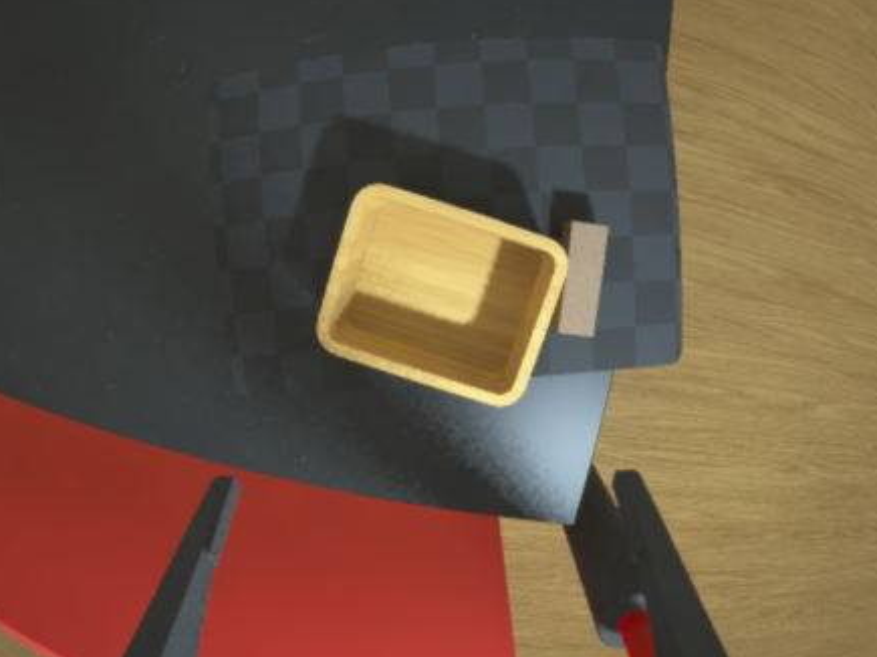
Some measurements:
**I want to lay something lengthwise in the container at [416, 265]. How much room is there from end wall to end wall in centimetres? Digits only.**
15

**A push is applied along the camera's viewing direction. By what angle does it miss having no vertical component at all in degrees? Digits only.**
80

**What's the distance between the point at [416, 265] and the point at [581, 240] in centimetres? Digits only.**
14

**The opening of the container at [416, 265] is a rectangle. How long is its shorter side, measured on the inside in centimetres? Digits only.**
11

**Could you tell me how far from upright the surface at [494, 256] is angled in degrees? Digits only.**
90

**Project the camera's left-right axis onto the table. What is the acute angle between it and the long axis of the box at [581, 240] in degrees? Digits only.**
84

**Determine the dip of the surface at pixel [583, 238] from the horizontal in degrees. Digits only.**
0

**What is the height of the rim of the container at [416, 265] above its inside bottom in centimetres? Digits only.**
7

